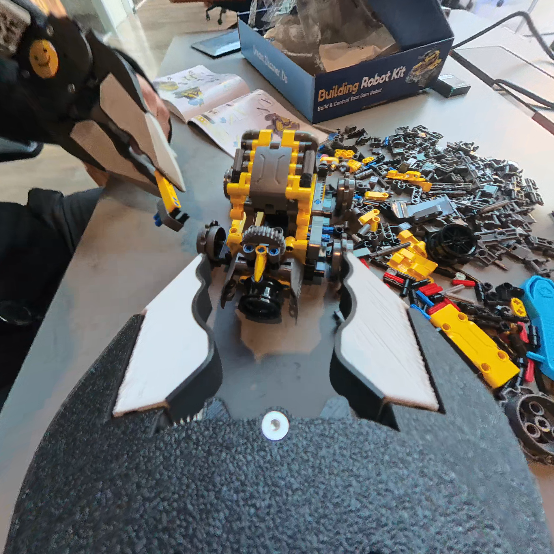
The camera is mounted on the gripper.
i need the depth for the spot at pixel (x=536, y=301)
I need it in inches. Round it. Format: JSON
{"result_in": 7}
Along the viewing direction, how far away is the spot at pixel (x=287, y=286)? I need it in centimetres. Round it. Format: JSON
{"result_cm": 17}
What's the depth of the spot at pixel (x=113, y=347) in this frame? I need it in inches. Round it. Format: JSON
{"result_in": 3}
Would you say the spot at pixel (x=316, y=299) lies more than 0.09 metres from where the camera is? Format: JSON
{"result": true}
